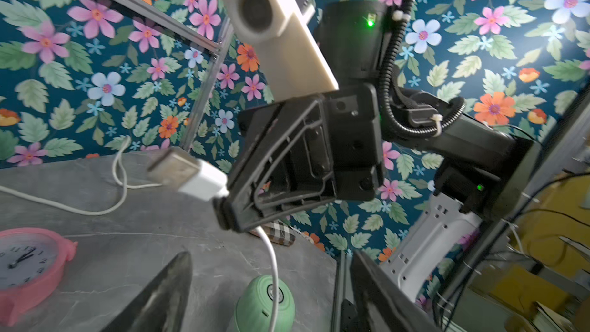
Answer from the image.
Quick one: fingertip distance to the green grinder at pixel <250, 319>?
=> approx. 27.5 cm
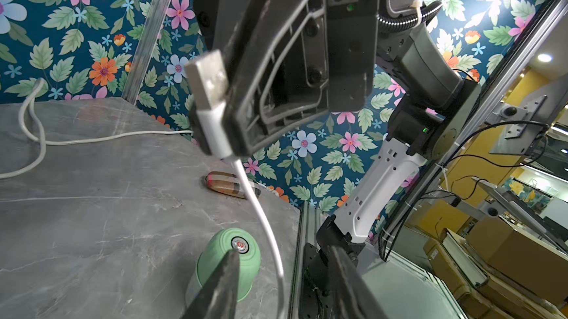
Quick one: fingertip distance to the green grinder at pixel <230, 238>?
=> approx. 26.0 cm
